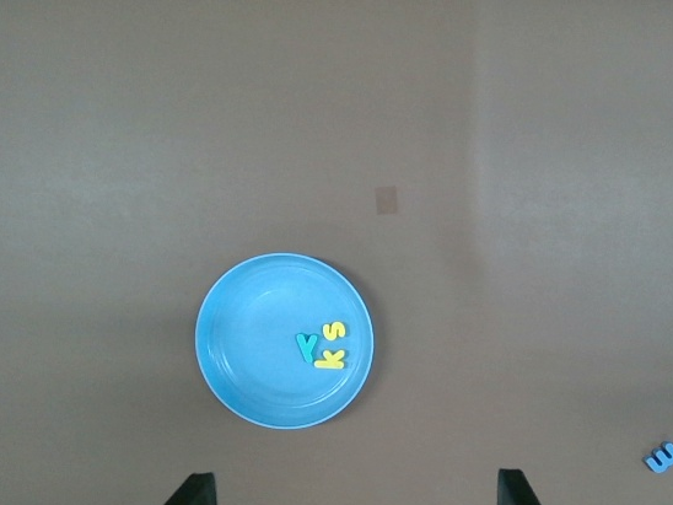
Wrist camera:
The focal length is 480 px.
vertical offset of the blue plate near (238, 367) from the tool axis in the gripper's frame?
down 50 mm
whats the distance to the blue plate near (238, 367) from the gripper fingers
419 mm
